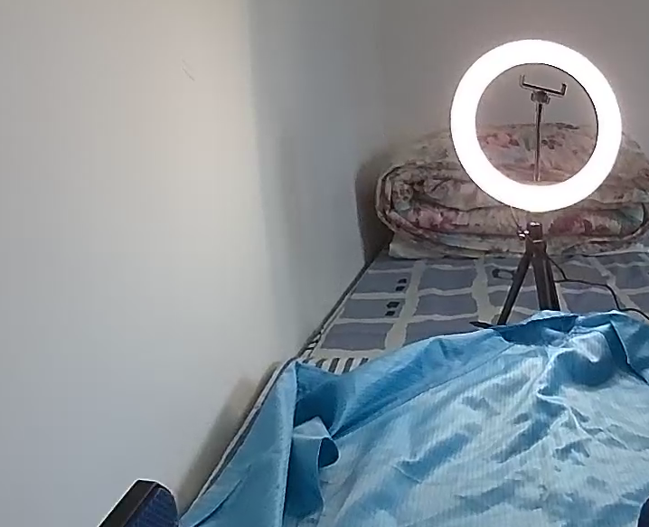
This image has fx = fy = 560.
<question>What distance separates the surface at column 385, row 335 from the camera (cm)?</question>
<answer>100.1</answer>
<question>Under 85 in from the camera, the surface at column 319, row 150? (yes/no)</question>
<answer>yes</answer>
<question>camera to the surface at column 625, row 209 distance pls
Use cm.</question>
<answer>133.8</answer>
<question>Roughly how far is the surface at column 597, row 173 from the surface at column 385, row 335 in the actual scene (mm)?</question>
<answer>468</answer>
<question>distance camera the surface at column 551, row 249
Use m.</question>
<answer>1.412</answer>
